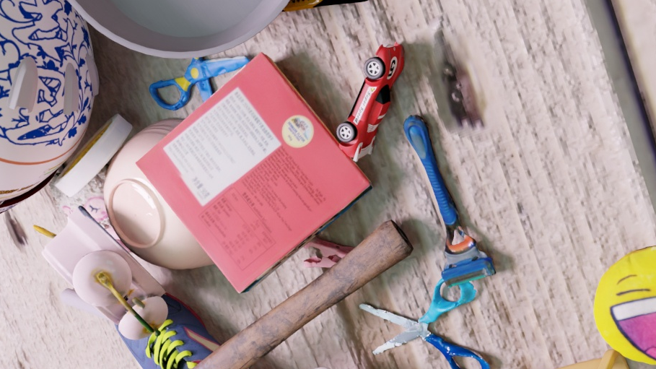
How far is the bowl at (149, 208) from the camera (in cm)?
63.8
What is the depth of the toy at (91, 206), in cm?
72.1
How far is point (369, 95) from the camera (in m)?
0.51
